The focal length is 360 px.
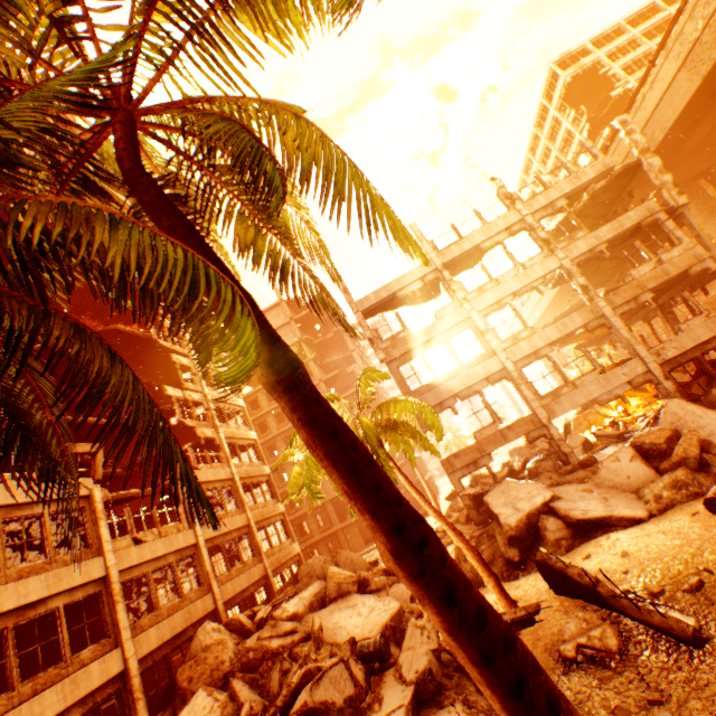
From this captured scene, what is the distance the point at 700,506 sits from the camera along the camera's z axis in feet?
32.5

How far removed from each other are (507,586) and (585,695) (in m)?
5.59

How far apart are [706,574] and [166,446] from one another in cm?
1047

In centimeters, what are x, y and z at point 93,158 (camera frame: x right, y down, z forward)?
(-335, -253, 454)

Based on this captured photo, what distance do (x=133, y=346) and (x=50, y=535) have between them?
1713cm

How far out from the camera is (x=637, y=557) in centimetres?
873

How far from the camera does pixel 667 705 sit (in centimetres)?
545

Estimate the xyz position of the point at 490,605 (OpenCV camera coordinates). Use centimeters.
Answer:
(81, 152, 220)

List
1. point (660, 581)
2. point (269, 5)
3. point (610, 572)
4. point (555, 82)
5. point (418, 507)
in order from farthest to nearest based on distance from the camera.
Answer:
point (555, 82), point (418, 507), point (610, 572), point (660, 581), point (269, 5)

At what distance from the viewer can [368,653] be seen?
9.94 metres

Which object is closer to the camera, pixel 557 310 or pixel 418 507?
pixel 418 507

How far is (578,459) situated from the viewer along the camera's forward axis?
15219 millimetres

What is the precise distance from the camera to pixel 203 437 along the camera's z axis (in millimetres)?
22672

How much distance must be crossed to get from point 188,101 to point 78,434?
24.7 m

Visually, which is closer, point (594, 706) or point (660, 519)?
point (594, 706)

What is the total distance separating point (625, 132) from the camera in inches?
733

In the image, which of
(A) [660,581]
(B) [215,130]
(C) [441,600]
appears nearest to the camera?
(C) [441,600]

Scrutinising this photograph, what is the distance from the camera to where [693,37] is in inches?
780

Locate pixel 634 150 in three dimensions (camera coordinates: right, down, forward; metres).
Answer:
(14.21, -10.65, 18.38)

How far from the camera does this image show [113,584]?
42.1ft

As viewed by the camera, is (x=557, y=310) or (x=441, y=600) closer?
(x=441, y=600)

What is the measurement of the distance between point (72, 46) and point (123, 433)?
422cm

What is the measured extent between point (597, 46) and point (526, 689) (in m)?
73.5
